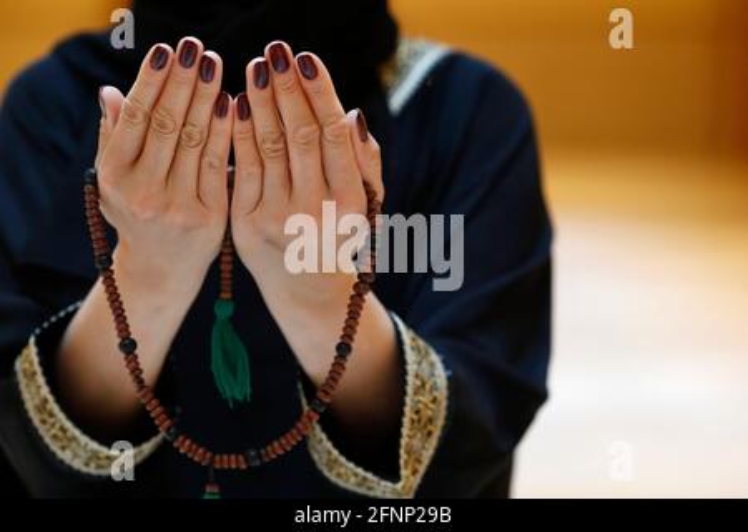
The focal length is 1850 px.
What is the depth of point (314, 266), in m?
1.151
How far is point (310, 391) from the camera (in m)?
1.220
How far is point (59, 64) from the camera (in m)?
1.479
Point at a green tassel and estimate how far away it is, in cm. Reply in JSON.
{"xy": [230, 356], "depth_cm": 122.2}
